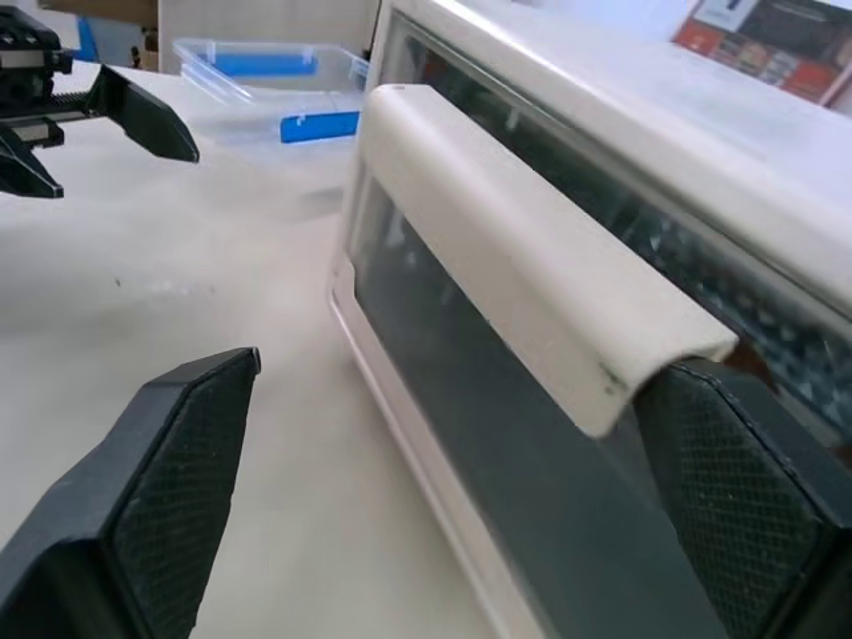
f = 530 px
The long cream bar handle at column 519, row 254 has a width of 3.3 centimetres.
